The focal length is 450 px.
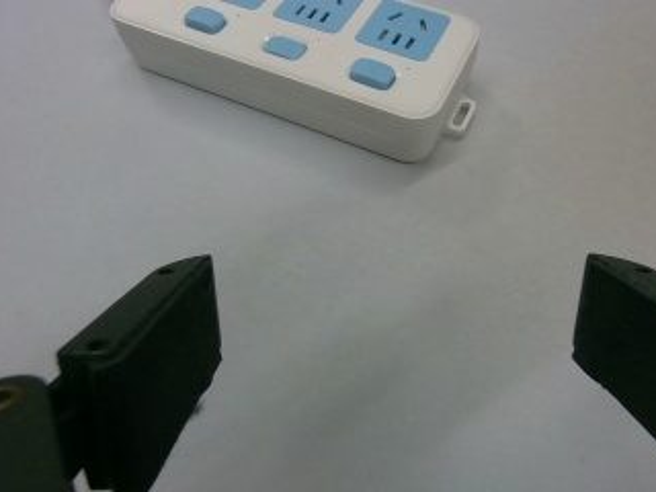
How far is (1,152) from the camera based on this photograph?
0.706 ft

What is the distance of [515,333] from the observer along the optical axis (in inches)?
6.28

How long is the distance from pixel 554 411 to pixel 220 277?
0.131 metres

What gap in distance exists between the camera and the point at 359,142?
20.0 centimetres

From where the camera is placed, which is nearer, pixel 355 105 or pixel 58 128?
pixel 355 105

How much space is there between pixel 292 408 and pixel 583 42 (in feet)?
0.791

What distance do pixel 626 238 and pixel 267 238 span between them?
14.9 centimetres

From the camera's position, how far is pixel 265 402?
15.4cm

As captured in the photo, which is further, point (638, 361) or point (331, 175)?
point (331, 175)

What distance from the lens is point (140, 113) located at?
0.730ft

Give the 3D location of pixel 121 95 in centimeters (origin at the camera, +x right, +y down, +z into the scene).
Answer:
(-10.2, -7.5, 22.9)

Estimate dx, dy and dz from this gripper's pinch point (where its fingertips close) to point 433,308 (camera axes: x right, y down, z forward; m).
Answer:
(0.022, 0.016, 0.054)

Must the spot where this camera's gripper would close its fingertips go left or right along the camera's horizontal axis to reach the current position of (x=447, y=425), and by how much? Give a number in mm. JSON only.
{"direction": "right", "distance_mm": 22}

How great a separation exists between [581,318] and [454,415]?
7.2 cm

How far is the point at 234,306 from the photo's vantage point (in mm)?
172

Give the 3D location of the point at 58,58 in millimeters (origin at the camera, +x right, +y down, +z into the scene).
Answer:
(-142, -99, 245)

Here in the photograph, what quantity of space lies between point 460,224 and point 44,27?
9.92 inches

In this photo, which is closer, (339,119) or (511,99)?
(339,119)

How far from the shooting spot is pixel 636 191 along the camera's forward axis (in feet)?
0.608

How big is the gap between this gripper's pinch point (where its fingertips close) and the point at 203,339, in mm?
50

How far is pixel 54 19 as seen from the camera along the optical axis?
26.2 cm

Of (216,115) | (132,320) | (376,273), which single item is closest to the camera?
(132,320)

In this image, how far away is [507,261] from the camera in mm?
173

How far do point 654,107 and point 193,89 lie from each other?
23.1 cm

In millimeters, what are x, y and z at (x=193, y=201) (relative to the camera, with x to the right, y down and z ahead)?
(-57, -19, 196)

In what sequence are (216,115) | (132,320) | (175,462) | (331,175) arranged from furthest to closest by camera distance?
1. (216,115)
2. (331,175)
3. (175,462)
4. (132,320)

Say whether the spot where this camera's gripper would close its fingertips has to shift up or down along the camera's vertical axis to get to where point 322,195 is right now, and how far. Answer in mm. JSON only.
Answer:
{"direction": "up", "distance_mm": 29}
